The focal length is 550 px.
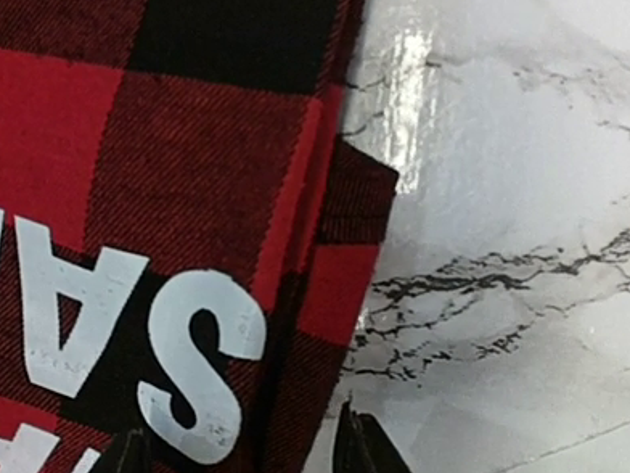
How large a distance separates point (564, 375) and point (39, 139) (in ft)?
0.415

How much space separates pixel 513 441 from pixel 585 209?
0.054 m

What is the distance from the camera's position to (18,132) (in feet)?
0.345

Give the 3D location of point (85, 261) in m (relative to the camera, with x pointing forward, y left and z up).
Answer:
(0.105, 0.046, -0.006)

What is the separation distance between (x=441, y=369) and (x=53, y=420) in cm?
8.5

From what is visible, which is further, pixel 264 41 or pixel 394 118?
pixel 394 118

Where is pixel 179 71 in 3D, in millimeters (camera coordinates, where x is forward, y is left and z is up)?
(103, 26, 32)

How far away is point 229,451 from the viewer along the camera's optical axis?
0.346ft

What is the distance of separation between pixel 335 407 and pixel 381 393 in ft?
0.037

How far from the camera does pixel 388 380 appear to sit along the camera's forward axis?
122mm

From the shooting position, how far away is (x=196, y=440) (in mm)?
105

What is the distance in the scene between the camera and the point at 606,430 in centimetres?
11.4

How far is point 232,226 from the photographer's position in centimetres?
10.3

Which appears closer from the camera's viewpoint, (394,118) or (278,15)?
(278,15)

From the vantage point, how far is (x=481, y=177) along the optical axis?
0.391 feet

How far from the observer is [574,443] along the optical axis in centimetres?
11.5

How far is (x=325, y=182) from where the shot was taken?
4.40 inches

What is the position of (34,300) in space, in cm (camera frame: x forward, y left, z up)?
(10.5, 5.8, -1.4)

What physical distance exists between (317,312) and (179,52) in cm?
6.1
